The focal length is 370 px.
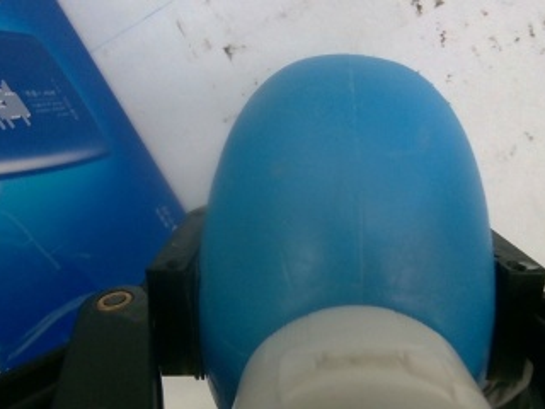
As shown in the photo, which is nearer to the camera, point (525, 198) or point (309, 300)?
point (309, 300)

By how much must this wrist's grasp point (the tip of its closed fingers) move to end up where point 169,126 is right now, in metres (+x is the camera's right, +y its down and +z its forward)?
(-0.083, -0.059, 0.137)

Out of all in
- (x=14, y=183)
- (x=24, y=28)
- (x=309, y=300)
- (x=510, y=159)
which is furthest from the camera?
(x=510, y=159)

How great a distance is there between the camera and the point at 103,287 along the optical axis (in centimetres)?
16.0

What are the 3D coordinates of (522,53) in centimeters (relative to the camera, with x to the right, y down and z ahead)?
(15.6, -9.4, 22.2)

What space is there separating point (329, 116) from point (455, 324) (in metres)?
0.05

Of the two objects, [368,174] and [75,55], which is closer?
[368,174]

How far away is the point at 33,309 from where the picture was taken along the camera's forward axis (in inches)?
4.96

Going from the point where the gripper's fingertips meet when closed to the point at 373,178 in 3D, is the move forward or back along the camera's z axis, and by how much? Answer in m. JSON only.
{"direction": "back", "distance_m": 0.043}

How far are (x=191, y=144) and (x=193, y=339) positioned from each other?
0.19 meters

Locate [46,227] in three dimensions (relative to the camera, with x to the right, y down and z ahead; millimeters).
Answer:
(-87, 9, 146)

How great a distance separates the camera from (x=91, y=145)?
196 millimetres

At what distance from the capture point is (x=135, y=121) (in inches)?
9.81

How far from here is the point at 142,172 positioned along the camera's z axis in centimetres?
23.3

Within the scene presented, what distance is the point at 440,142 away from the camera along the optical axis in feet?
0.25

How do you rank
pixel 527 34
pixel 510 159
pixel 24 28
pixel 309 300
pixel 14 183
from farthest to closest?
pixel 510 159 > pixel 527 34 > pixel 24 28 > pixel 14 183 > pixel 309 300

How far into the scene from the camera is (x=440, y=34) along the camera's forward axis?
222mm

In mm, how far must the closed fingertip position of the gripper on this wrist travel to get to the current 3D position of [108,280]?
104

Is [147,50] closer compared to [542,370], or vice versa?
[542,370]

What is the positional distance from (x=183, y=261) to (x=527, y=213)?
26.7cm

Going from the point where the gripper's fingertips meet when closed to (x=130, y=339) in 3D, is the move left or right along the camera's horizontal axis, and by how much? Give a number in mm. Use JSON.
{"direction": "left", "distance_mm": 37}

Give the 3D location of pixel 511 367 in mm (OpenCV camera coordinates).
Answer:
(51, 35, 76)

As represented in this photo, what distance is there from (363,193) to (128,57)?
0.22 m

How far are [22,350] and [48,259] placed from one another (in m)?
0.03

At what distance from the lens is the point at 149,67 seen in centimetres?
23.9

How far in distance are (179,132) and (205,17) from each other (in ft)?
0.24

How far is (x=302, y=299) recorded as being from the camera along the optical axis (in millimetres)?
65
